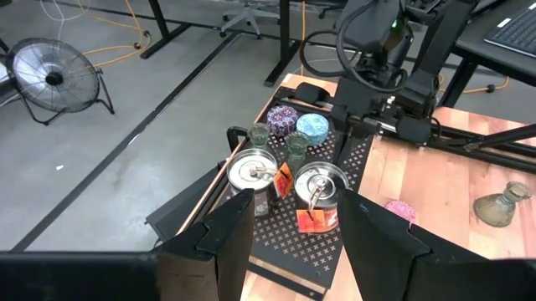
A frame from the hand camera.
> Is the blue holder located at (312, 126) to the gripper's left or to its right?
right
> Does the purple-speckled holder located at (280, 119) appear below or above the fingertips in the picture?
above
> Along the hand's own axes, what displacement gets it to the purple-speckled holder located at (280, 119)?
right: 0.009 m, down: 0.067 m, forward: 0.434 m
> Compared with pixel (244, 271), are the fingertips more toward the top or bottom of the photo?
top
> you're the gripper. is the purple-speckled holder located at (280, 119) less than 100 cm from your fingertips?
yep
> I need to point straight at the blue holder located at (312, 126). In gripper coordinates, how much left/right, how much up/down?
right: 0.070 m, down: 0.075 m
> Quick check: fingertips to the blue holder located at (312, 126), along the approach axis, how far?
~0.415 m
